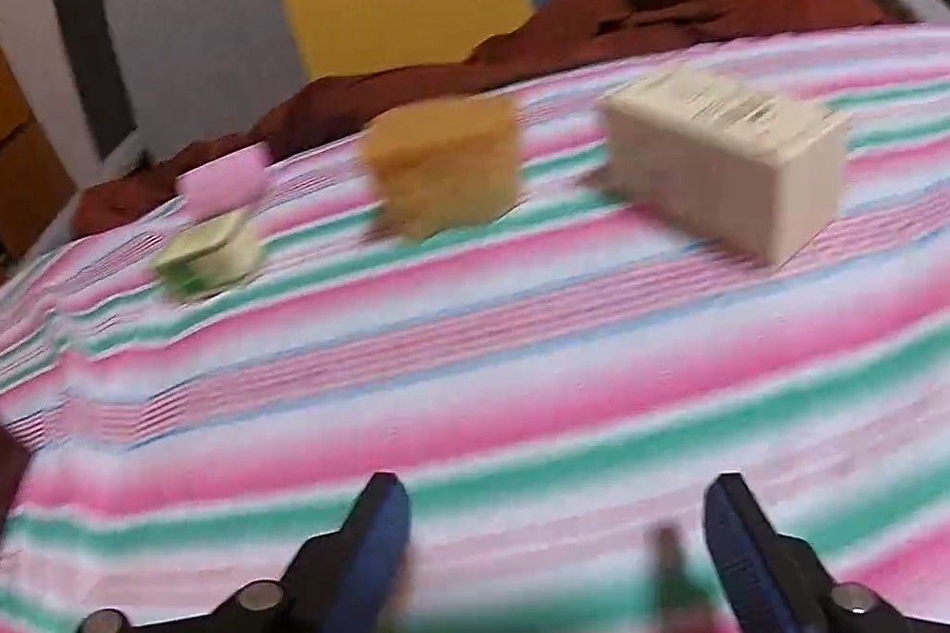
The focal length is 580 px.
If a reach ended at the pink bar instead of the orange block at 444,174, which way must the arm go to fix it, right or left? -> Right
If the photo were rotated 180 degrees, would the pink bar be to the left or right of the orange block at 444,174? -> Right
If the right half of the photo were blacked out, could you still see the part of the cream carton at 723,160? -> No
